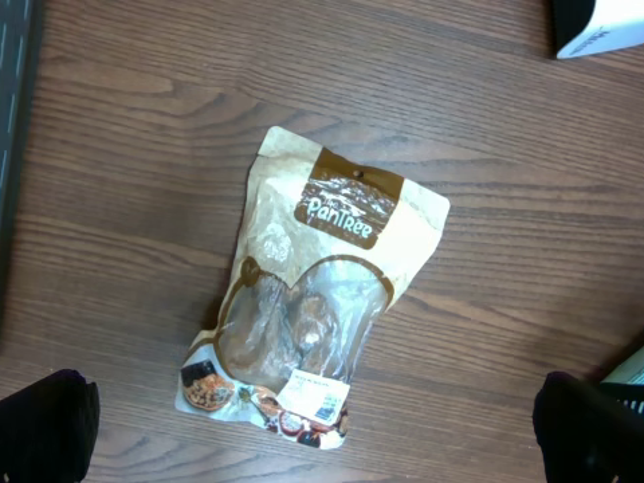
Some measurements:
So how far away from us is the spot at pixel [325, 434] in this picture? Use a full sentence.
Answer: The z-distance from the camera to the spot at pixel [325, 434] is 34.6 cm.
For this image, determine the depth of the spot at pixel [440, 48]. Use a full sentence.
Answer: The distance from the camera to the spot at pixel [440, 48] is 35.0 cm.
What's the camera depth reading for the spot at pixel [397, 421]? Use a full sentence.
Answer: From the viewpoint of this photo, the spot at pixel [397, 421] is 37.7 cm away.
